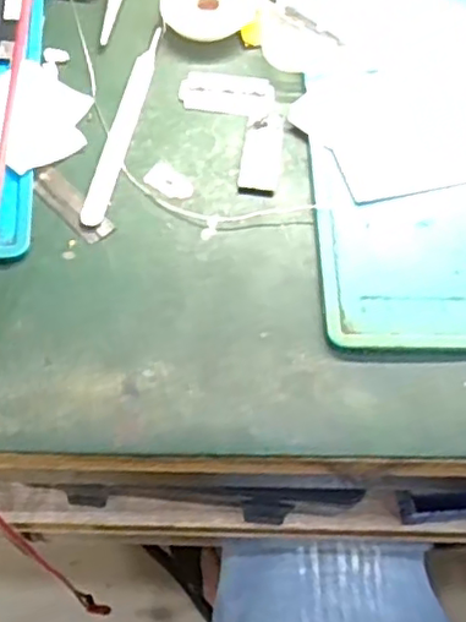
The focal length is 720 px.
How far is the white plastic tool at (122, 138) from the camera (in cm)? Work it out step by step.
Edge pixels: (158, 26), (88, 227)
Real span across the line of sight: about 9.6 cm
Span in the image = sqrt((158 - 88)^2 + (227 - 26)^2) = 213 px
Distance = focal length * real span / span in the image = 720 * 9.6 / 213 = 32.5 cm
